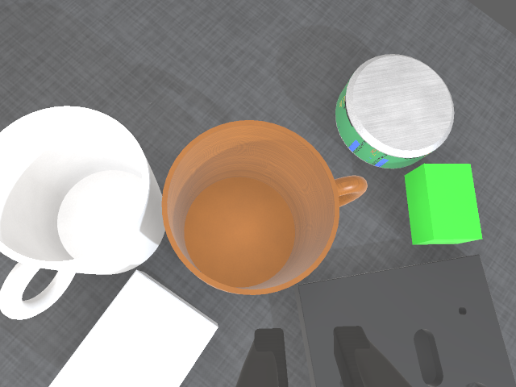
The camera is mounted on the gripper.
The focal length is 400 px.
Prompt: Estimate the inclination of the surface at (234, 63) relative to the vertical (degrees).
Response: 90 deg

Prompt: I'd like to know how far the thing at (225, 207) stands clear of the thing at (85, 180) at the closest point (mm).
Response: 7 millimetres

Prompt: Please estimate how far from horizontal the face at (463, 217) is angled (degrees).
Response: 0 deg

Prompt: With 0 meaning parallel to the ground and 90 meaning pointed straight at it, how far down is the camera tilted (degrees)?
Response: 75 deg

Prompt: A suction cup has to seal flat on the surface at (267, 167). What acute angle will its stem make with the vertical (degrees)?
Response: 88 deg

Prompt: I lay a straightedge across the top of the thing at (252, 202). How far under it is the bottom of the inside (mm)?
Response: 92 millimetres

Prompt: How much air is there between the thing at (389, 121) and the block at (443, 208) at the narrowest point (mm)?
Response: 6 millimetres

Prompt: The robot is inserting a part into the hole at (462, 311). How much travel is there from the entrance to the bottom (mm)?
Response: 8 millimetres

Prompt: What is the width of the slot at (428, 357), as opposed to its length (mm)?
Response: 15 millimetres

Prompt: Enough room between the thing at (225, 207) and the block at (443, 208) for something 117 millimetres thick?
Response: no

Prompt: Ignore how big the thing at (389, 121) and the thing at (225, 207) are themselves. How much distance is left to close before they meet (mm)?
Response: 44 millimetres

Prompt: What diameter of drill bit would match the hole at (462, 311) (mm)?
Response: 6 millimetres

